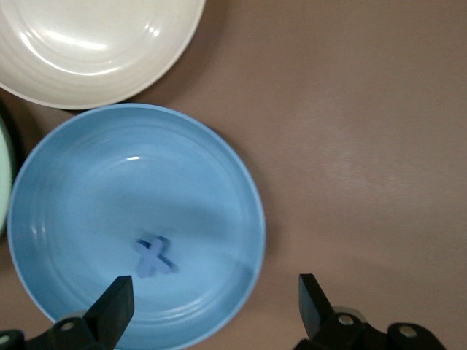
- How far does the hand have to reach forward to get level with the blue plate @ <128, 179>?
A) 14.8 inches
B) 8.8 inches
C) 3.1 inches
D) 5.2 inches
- C
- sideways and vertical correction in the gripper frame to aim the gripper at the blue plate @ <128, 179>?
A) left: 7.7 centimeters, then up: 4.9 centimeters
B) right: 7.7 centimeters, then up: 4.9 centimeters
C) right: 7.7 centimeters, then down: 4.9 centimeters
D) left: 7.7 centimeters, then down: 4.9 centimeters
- A
